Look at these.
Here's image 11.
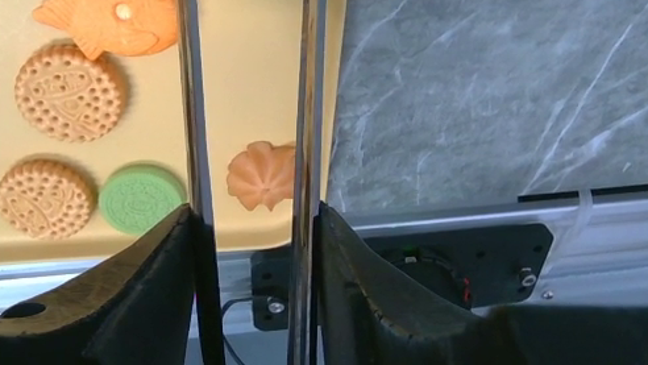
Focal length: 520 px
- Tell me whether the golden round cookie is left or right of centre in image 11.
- Left
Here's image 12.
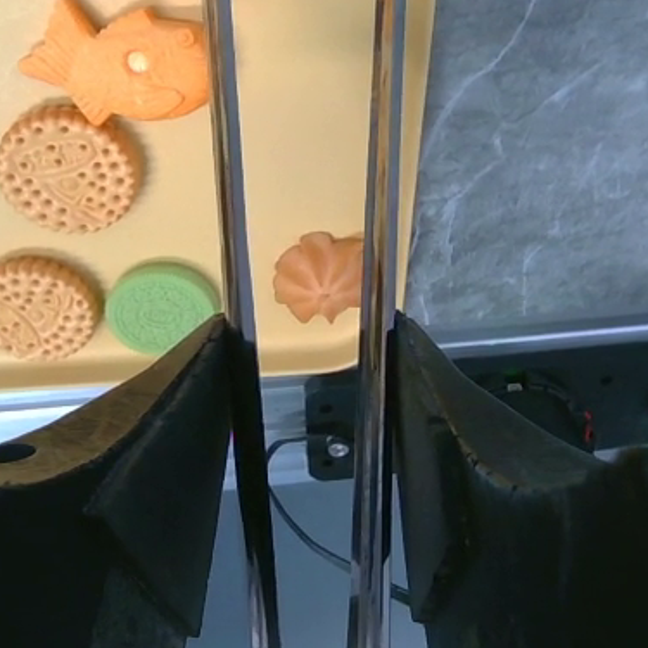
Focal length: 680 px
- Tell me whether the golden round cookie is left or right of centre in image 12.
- Left
